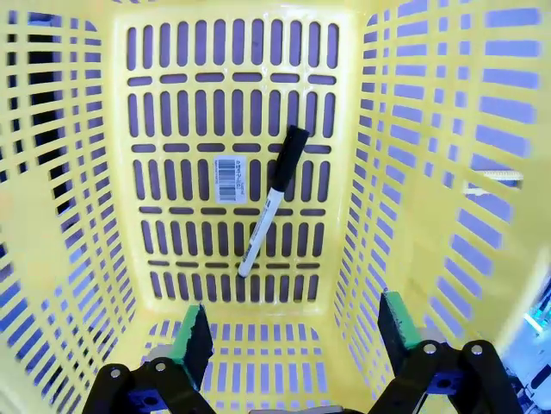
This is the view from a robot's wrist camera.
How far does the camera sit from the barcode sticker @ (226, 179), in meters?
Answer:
Maybe 0.242 meters.
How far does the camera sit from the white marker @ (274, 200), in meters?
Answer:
Maybe 0.239 meters.
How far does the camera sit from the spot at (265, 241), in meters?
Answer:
Maybe 0.266 meters.
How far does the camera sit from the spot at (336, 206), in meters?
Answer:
Maybe 0.256 meters.
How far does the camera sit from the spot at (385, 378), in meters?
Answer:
Maybe 0.181 meters.
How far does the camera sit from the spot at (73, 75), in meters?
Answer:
Maybe 0.160 meters.
